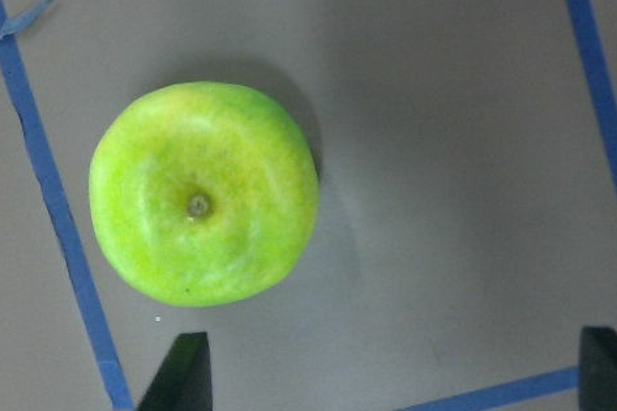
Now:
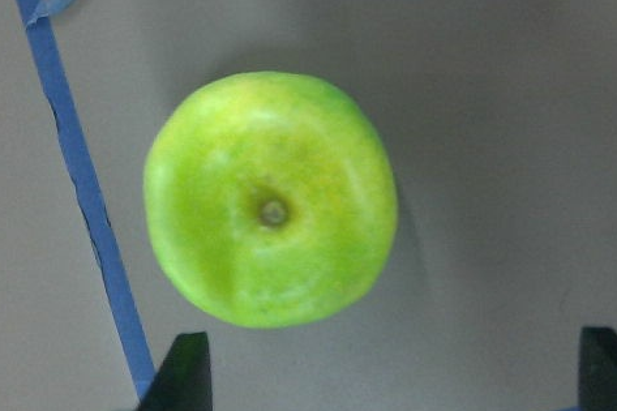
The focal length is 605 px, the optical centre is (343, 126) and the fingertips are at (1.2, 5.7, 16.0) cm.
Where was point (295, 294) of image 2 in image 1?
[215, 276]
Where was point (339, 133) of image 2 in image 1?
[257, 136]
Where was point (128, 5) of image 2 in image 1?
[84, 23]
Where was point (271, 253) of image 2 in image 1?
[195, 241]
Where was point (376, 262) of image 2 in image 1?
[291, 249]
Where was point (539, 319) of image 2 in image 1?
[462, 301]
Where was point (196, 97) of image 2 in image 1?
[134, 106]
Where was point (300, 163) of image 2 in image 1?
[221, 162]
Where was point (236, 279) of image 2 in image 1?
[164, 264]
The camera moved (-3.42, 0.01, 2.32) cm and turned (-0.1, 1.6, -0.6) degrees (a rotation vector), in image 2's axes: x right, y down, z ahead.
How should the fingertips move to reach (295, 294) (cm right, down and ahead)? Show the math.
In image 1: (215, 276)
Lens distortion: small
With the camera's turn undone = (215, 276) rotated by (0.1, -1.6, 0.6) degrees = (196, 274)
Parallax in x = 196 - 295 = -99 px
Pixels from centre = 196 - 343 = -147 px
Depth = (focal length * move right - pixels from centre * move ahead) / parallax = (605 * (-3.42) - (-147) * 2.32) / (-99) = (-2069.1 - (-341.04)) / (-99) = -1728.06 / (-99) = 17.5 cm
Right of the camera = (x - centre x) * depth / focal length = (295 - 343) * 17.5 / 605 = -1.4 cm
Down from the camera = (y - centre y) * depth / focal length = (294 - 126) * 17.5 / 605 = 4.9 cm
From the fingertips = (right, down, depth) - fingertips = (-1.4, 4.9, 17.5) - (1.2, 5.7, 16.0) = (-2.6, -0.8, 1.5) cm
Is that point where the fingertips would close? no
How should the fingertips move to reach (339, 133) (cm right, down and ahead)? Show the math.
In image 1: (257, 136)
Lens distortion: small
With the camera's turn undone = (257, 136) rotated by (0.1, -1.6, 0.6) degrees = (240, 134)
Parallax in x = 240 - 339 = -99 px
Pixels from centre = 240 - 343 = -103 px
Depth = (focal length * move right - pixels from centre * move ahead) / parallax = (605 * (-3.42) - (-103) * 2.32) / (-99) = (-2069.1 - (-238.96)) / (-99) = -1830.14 / (-99) = 18.5 cm
Right of the camera = (x - centre x) * depth / focal length = (339 - 343) * 18.5 / 605 = -0.1 cm
Down from the camera = (y - centre y) * depth / focal length = (133 - 126) * 18.5 / 605 = 0.2 cm
From the fingertips = (right, down, depth) - fingertips = (-0.1, 0.2, 18.5) - (1.2, 5.7, 16.0) = (-1.3, -5.5, 2.5) cm
Is that point where the fingertips would close? no
